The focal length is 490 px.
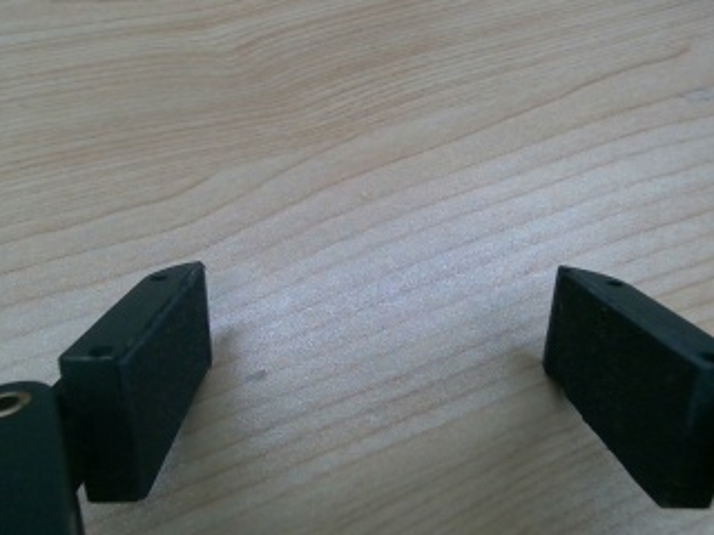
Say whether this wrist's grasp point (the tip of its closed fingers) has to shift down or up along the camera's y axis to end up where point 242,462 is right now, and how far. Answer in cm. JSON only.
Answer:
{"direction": "down", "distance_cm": 3.3}

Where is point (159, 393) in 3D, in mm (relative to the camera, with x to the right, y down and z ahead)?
(-29, 19, 70)

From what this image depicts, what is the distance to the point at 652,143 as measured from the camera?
0.474ft

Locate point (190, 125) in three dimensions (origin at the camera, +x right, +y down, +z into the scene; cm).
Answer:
(-4.8, -4.1, 13.8)

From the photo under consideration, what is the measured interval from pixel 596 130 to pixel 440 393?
0.307 ft

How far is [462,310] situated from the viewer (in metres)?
0.118

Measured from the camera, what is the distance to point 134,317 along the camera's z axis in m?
0.070

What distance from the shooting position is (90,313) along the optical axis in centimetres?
11.2

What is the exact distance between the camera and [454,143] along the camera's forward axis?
0.141 m

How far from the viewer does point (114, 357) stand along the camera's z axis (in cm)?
5.9

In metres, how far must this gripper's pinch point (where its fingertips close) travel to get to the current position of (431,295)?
0.015

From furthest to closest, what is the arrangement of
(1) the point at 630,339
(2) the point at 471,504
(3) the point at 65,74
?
1. (3) the point at 65,74
2. (2) the point at 471,504
3. (1) the point at 630,339

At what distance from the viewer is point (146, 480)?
66mm

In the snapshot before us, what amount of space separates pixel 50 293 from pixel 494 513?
11.2 centimetres

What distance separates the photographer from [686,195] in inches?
5.38

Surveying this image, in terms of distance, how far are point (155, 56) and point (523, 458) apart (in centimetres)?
15.4

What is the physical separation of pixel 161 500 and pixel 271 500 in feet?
0.073

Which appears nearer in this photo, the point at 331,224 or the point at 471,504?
the point at 471,504

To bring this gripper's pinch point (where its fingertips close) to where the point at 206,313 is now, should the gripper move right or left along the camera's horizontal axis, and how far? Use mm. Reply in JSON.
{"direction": "left", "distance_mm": 32}

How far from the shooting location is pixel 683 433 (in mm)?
63

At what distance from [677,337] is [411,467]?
0.189 feet

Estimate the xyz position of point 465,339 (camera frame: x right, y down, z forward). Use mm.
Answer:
(25, 17, 115)

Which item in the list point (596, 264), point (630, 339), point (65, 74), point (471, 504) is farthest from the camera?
point (65, 74)

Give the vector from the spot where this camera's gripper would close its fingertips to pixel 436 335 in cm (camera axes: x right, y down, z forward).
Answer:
(1.5, 0.8, 0.1)

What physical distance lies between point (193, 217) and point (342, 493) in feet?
0.250

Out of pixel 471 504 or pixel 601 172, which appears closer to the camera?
pixel 471 504

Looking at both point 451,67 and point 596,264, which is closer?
point 596,264
